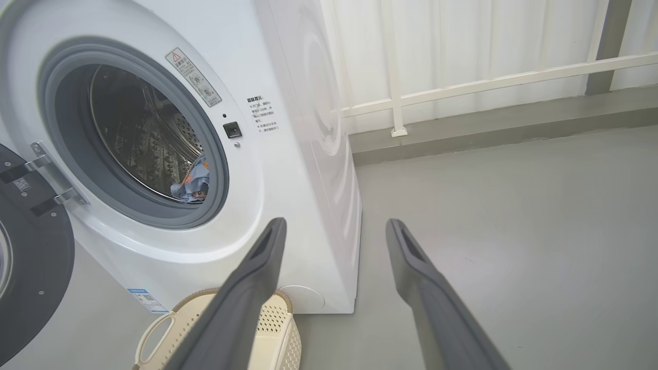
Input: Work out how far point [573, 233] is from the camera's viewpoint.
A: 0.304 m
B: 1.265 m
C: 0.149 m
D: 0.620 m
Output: D
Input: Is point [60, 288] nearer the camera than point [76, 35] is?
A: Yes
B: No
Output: B
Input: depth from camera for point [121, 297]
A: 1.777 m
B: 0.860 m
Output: B
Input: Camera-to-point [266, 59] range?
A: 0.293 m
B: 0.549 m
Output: A
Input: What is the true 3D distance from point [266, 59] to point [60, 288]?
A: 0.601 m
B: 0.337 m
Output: A
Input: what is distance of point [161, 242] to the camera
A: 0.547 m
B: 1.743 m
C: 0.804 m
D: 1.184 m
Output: A
